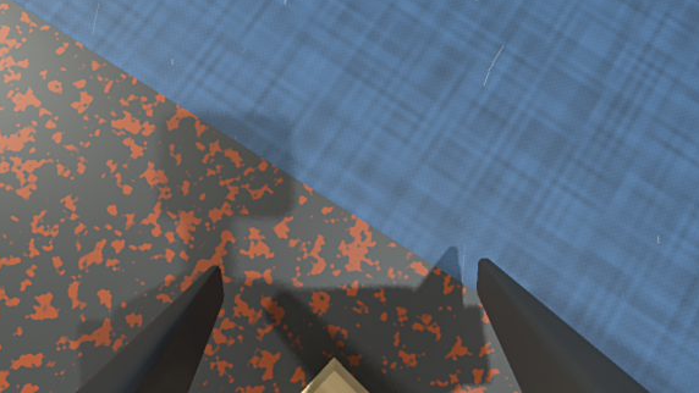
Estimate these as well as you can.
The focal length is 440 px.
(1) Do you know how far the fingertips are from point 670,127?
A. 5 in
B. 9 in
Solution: A. 5 in
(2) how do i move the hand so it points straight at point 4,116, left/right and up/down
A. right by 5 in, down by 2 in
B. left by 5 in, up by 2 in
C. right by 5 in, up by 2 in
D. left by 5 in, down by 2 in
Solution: B. left by 5 in, up by 2 in
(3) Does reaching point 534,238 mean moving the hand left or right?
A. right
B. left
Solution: A. right
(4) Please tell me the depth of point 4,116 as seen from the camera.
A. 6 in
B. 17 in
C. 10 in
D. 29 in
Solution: A. 6 in
